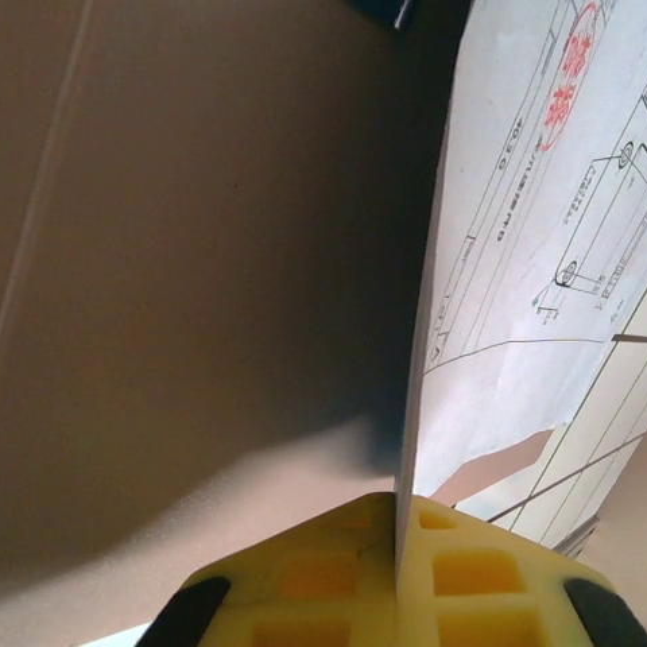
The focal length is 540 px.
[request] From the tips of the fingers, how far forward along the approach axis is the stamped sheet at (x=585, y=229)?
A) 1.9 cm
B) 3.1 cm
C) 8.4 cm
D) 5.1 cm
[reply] C
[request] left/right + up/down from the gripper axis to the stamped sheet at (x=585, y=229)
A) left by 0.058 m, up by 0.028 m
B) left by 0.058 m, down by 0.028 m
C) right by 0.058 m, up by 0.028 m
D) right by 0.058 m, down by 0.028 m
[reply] C
